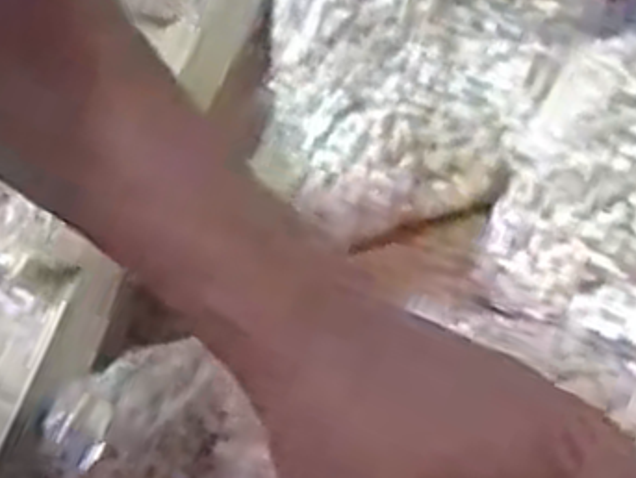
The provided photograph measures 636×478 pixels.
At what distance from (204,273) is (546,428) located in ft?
0.391

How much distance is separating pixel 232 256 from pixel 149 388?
0.343 ft

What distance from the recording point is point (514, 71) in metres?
0.638

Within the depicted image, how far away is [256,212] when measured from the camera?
458mm

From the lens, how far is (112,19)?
0.451 metres

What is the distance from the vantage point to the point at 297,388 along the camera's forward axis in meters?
0.437

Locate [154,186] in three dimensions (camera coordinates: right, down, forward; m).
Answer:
(-0.051, -0.017, 0.448)

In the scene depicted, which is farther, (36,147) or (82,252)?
(82,252)

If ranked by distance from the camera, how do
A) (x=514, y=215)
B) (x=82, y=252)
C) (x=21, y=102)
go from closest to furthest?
(x=21, y=102), (x=514, y=215), (x=82, y=252)

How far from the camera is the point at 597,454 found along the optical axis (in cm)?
45.7

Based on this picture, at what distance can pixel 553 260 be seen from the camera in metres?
0.581

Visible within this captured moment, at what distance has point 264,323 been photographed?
44.6 centimetres

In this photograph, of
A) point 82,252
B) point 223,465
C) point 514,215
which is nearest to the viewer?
point 223,465

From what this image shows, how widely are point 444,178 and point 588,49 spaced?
85 millimetres

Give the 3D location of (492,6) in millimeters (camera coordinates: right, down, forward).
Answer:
(79, -105, 638)

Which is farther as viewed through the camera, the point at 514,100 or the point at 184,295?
the point at 514,100

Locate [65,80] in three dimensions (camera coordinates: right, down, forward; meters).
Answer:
(-0.078, -0.049, 0.443)

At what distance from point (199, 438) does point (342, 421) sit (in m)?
0.098

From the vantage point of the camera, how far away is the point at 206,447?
0.517m

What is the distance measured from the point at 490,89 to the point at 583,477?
0.236 m

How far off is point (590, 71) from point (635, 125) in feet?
0.109

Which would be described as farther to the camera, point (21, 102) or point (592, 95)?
point (592, 95)

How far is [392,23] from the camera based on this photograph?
25.51 inches
